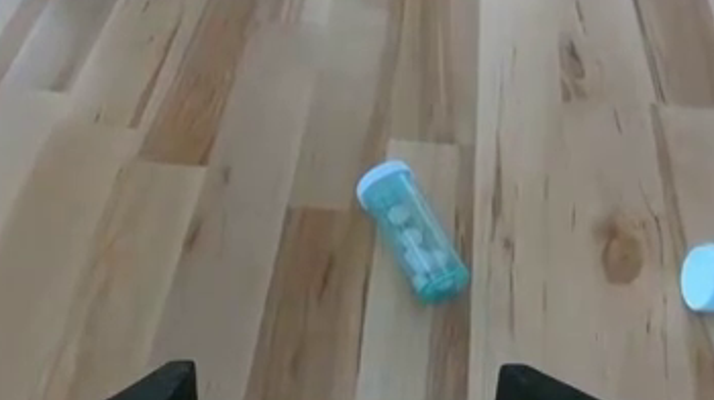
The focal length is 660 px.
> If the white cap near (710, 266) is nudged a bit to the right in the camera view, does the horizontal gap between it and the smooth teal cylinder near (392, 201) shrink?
no
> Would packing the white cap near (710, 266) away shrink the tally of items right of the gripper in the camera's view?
yes
